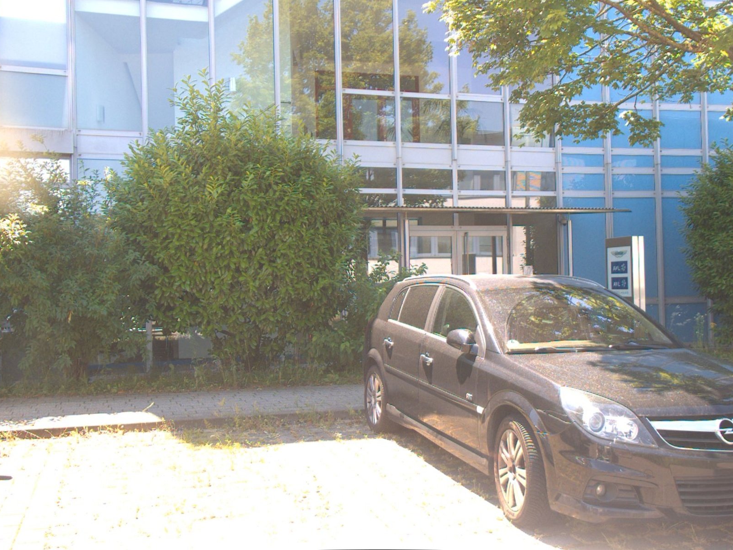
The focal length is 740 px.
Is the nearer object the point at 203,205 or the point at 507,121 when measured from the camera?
the point at 203,205

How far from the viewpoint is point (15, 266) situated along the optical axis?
8.48 m

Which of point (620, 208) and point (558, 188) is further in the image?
point (558, 188)

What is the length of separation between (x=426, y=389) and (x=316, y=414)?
2.06m

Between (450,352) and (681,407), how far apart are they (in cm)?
188

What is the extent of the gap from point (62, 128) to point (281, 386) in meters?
6.51

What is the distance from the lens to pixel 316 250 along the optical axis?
391 inches

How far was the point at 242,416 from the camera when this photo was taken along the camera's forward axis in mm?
7534

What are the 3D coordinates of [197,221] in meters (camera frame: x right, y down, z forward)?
(-2.13, -0.64, 9.32)

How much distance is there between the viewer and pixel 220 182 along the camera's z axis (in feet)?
30.6

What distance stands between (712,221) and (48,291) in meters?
11.4

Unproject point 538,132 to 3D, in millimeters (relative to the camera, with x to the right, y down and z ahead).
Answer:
(2352, -1860, 10056)

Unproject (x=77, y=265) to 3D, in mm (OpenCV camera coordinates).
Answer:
(-3559, -109, 9165)

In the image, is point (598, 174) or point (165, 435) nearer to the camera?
point (165, 435)

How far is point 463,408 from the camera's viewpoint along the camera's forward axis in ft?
17.6

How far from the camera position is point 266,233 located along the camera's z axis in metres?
9.48

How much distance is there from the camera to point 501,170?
50.2 feet

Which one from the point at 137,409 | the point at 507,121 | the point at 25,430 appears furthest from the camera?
the point at 507,121

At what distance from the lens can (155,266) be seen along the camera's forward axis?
9.32 metres

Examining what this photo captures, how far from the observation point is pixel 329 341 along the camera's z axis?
10058mm

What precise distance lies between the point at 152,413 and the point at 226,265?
7.49 ft

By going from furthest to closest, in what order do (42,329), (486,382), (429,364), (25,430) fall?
1. (42,329)
2. (25,430)
3. (429,364)
4. (486,382)

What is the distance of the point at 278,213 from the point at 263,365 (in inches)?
93.8
